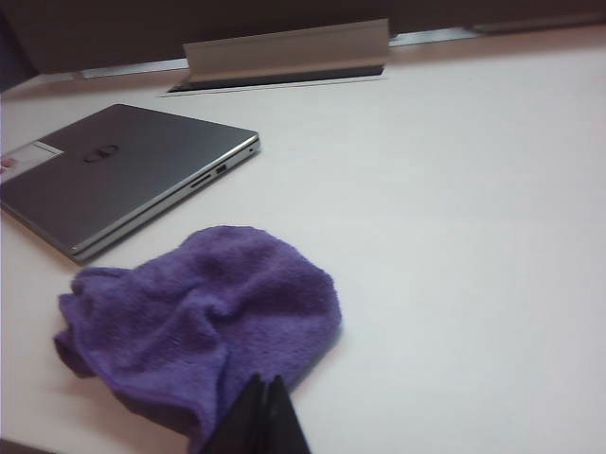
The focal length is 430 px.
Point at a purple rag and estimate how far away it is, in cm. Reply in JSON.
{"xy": [204, 323], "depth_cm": 24.3}
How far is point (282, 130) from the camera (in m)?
0.534
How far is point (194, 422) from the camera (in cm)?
21.4
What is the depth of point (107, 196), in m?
0.425
